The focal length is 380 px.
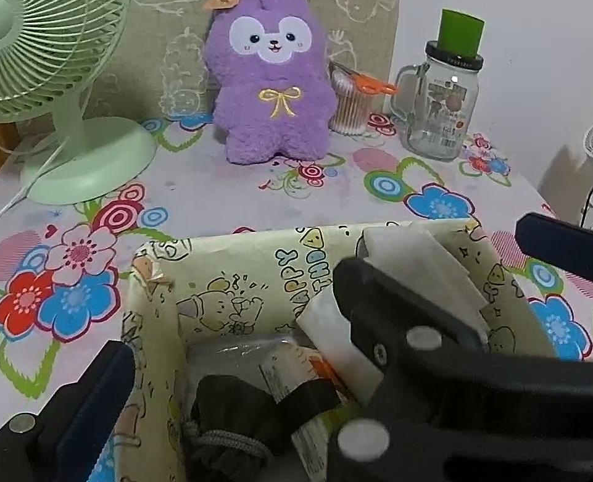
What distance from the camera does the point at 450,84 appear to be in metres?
0.391

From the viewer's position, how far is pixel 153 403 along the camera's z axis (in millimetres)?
139

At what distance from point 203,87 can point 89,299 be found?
0.335 metres

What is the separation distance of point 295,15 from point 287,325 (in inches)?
13.61

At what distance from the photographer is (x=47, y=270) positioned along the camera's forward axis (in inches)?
11.04

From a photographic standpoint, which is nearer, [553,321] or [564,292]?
[553,321]

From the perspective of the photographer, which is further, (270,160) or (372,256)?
(270,160)

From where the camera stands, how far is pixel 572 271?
12.4 centimetres

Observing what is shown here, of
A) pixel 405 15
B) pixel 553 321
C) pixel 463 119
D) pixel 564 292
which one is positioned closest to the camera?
pixel 553 321

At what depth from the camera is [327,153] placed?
444 mm

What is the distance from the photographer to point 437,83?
0.396m

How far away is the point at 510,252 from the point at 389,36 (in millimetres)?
336

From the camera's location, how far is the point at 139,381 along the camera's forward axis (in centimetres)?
13.2

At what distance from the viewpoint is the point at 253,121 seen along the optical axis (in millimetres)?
382

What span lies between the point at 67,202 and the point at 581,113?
0.924 metres

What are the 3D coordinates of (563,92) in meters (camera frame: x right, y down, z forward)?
(0.533, -0.289, 0.570)

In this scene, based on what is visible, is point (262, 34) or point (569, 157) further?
point (569, 157)

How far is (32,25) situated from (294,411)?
0.309 metres

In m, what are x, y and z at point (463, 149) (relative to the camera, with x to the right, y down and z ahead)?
(0.238, -0.129, 0.493)

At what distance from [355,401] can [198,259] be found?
0.115 metres

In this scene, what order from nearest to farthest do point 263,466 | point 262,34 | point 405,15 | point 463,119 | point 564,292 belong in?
point 263,466 < point 564,292 < point 262,34 < point 463,119 < point 405,15

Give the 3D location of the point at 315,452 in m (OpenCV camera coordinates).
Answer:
(0.010, 0.098, 0.157)

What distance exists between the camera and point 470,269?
211mm
